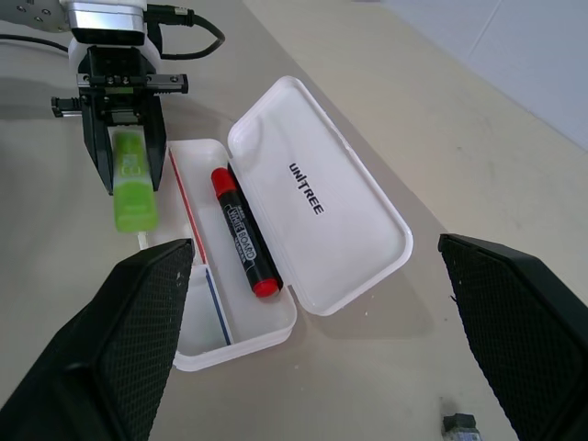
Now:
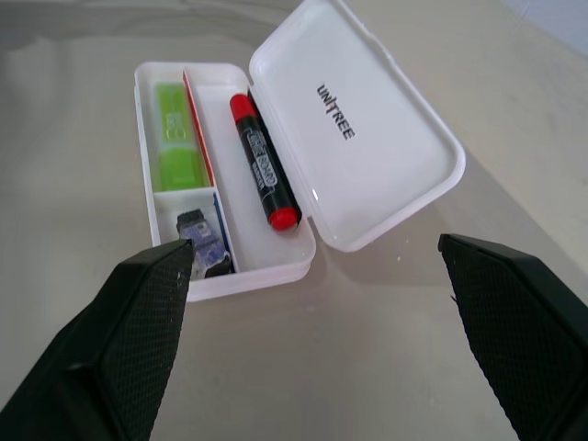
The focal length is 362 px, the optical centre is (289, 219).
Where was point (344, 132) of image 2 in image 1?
[315, 208]
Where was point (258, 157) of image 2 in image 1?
[238, 232]
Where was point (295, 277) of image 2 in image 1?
[280, 339]
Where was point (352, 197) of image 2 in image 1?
[325, 268]
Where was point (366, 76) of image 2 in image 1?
[330, 159]
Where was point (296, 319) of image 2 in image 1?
[284, 380]
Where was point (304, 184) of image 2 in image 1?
[283, 254]
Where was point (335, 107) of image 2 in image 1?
[306, 184]
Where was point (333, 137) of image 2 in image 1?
[306, 212]
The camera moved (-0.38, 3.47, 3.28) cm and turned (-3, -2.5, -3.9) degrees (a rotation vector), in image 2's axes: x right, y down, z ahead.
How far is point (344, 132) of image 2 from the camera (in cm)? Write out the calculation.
In image 1: (315, 208)
Lens distortion: small
With the camera's turn undone = (315, 208) rotated by (3, 2.5, 3.9) degrees = (332, 191)
Parallax in y = 191 − 132 = 59 px
Pixels from centre = 191 − 219 = -28 px
Depth = (focal length × move down − pixels from centre × move ahead) ÷ parallax = (362 × 3.47 − (-28) × 3.28) ÷ 59 = (1256.14 − (-91.84)) ÷ 59 = 1347.98 ÷ 59 = 22.8 cm
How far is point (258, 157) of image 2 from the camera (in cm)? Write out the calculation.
In image 1: (238, 232)
Lens distortion: small
With the camera's turn undone = (238, 232) rotated by (3, 2.5, 3.9) degrees = (254, 210)
Parallax in y = 210 − 157 = 53 px
Pixels from centre = 210 − 219 = -9 px
Depth = (focal length × move down − pixels from centre × move ahead) ÷ parallax = (362 × 3.47 − (-9) × 3.28) ÷ 53 = (1256.14 − (-29.52)) ÷ 53 = 1285.66 ÷ 53 = 24.3 cm
